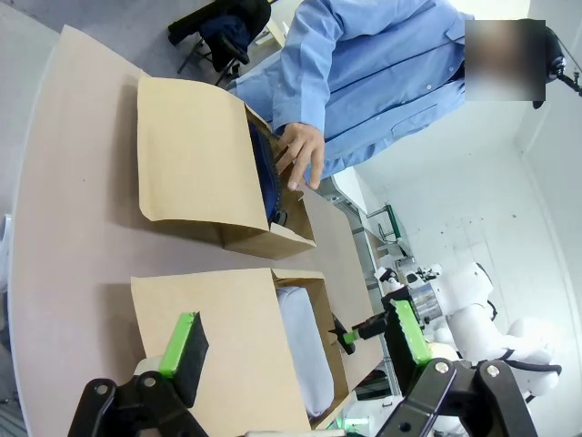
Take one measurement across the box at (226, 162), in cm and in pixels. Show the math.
Physical size ≈ 24.3 cm
Edge pixels: (225, 247), (228, 93)
Size in the image = √((228 − 225)² + (247 − 93)²) = 154 px
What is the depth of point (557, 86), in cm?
212.1
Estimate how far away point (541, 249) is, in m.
2.700
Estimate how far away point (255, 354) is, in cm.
35.5
